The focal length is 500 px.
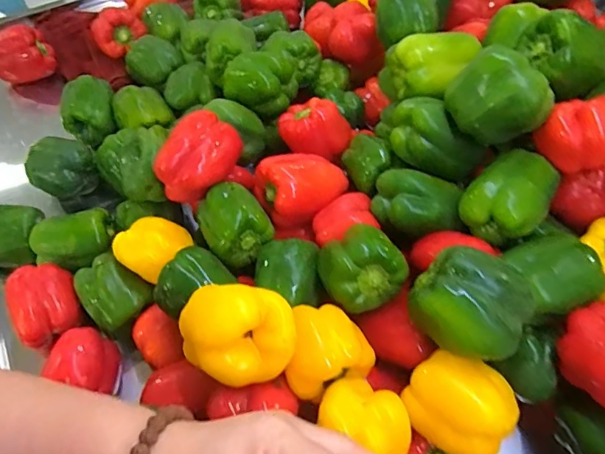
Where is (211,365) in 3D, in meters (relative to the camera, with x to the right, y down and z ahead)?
(-0.073, 0.112, 0.401)

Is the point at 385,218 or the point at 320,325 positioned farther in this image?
the point at 385,218

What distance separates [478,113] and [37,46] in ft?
2.30

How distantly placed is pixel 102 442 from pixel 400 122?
39.3cm

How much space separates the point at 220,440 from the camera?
26.6cm

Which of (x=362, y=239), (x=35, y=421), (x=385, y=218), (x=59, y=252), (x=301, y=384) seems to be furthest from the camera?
(x=59, y=252)

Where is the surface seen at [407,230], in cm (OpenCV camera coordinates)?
(10.8, 0.3, 51.0)

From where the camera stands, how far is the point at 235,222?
516mm

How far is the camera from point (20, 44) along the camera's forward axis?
787 mm

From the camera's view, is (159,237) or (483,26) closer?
(159,237)

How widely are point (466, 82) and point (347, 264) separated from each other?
7.97 inches

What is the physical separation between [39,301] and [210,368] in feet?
0.88

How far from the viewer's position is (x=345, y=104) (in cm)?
67.0

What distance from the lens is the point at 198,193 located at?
54.5cm

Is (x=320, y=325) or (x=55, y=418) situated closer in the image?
(x=55, y=418)

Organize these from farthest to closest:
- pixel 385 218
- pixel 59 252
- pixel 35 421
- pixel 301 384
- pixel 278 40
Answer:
pixel 278 40 → pixel 59 252 → pixel 385 218 → pixel 301 384 → pixel 35 421

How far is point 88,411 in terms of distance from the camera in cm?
30.4

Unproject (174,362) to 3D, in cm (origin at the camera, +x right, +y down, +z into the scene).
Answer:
(-13.1, 13.9, 50.5)

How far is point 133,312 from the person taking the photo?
1.756ft

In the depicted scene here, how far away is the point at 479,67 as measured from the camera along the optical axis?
1.489 feet

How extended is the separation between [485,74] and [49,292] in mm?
511

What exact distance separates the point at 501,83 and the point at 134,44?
57.6 cm

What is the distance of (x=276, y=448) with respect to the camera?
256 mm
